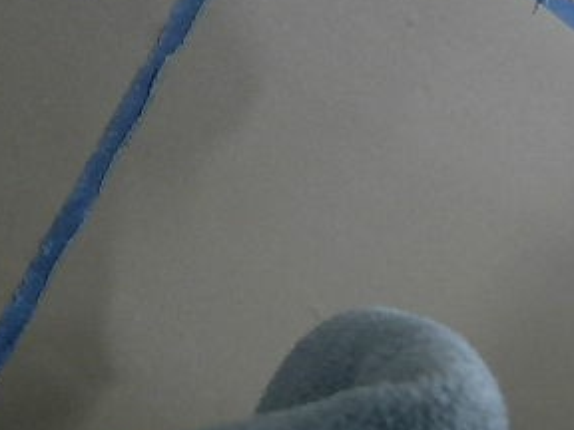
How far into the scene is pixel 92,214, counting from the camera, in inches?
13.6 inches
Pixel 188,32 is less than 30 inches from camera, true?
Yes
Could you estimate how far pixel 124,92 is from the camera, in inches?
13.3 inches
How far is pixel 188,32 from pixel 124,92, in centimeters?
3.2 centimeters
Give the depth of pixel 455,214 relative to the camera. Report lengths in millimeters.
394 millimeters
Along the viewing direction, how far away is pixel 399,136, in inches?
14.9 inches
